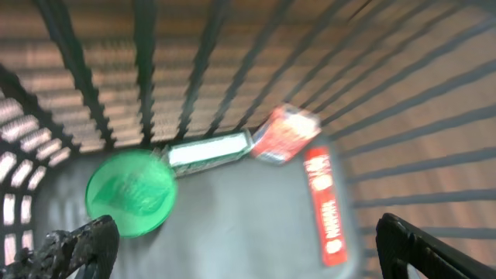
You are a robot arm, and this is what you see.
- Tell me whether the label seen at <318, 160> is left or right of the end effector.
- Right
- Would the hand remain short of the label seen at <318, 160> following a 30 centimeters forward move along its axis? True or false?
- False
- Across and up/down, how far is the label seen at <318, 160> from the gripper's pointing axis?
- Right: 9.7 centimeters, down: 10.7 centimeters
